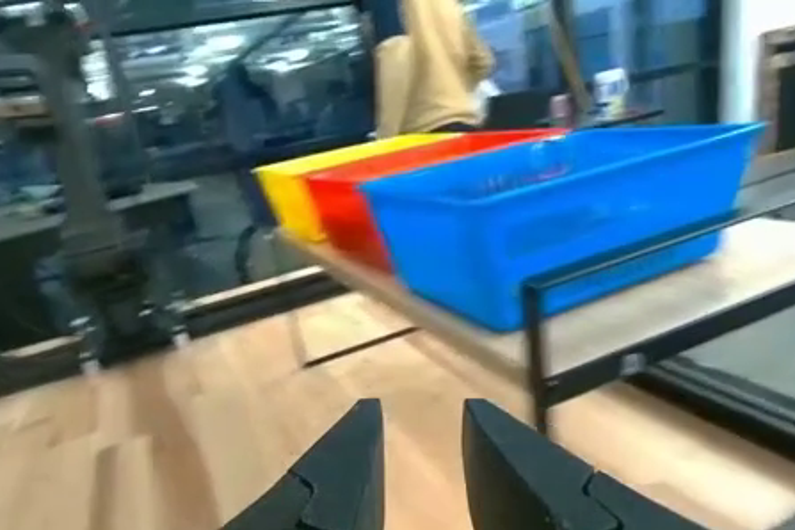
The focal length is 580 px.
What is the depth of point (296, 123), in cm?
356.3
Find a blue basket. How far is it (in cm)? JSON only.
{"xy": [502, 214], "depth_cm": 20.2}
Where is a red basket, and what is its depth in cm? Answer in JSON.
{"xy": [344, 207], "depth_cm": 35.1}
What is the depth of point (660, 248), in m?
0.224
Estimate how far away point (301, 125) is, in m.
3.571
